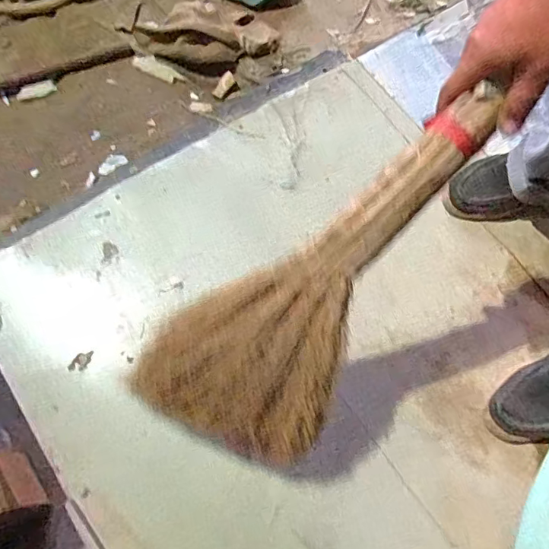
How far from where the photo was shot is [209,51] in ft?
2.871

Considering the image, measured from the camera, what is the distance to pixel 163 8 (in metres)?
0.944

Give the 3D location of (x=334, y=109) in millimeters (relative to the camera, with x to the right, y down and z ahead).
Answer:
(105, -288, 845)

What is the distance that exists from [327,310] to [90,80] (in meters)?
0.676

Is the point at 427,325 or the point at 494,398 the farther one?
the point at 427,325

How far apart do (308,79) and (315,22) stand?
15.7 cm

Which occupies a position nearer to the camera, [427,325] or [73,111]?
[427,325]

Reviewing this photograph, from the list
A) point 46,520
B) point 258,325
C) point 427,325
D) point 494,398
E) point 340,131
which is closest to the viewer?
point 258,325

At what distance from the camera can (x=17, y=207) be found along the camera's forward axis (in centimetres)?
76.5

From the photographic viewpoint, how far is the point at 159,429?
62.9cm

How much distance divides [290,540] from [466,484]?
0.815 ft

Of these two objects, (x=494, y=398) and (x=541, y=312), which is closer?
(x=494, y=398)

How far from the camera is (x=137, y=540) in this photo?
590 mm

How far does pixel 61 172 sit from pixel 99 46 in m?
0.274

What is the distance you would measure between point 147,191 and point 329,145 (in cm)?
30.9

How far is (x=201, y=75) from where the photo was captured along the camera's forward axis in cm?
87.5

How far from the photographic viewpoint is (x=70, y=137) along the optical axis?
32.47 inches

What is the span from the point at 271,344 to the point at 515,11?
0.359 metres

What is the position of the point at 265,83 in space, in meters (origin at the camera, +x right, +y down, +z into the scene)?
(-0.016, -0.352, 0.888)

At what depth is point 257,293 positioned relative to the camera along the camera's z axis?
501 millimetres

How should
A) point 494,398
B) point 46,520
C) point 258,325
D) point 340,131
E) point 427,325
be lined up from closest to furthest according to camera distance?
point 258,325, point 46,520, point 494,398, point 427,325, point 340,131

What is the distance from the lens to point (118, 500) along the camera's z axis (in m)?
0.602

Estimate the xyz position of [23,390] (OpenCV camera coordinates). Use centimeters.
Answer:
(-33.6, 15.5, 64.6)
